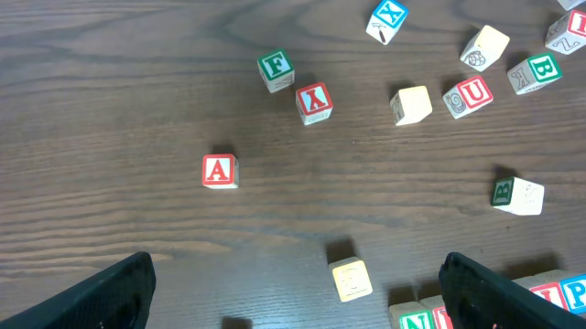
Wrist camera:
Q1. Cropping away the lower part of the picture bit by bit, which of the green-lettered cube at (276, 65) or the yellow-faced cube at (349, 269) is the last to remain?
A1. the green-lettered cube

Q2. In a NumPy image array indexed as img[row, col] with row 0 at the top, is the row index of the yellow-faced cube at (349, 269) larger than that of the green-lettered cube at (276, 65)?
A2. yes

